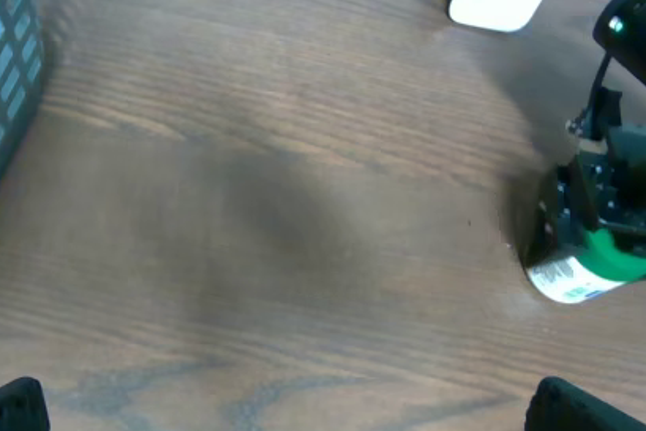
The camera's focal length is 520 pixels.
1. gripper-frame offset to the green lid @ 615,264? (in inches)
Go 9.0 in to the right, 4.2 in down and 9.2 in forward.
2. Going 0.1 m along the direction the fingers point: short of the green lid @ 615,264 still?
yes
